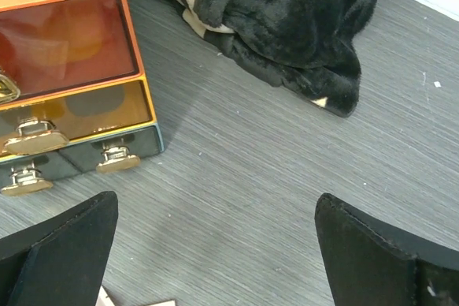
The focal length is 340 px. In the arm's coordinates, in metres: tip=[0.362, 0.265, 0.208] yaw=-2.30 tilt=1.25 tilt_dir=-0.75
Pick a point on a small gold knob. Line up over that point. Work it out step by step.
Small gold knob: at (39, 139)
Where the gripper would land: (203, 249)
Error right in the picture: about -0.114 m
Error up in the picture: about 0.057 m
Picture right, in the arm's axes = (cos(yaw), sin(yaw)) = (cos(-2.30), sin(-2.30)) = (-0.666, -0.746)
Picture up, in the arm's axes = (-sin(yaw), cos(yaw)) = (0.746, -0.666)
Move = error right * picture right + error up * picture up = -0.114 * (-0.666, -0.746) + 0.057 * (0.746, -0.666) = (0.118, 0.047) m
Goal = tip + move = (0.362, 0.265) + (0.118, 0.047) = (0.480, 0.312) m
Distance to move = sqrt(0.118^2 + 0.047^2) = 0.127 m
Lined up before moving (within 0.02 m)? 0.127 >= 0.02, so no
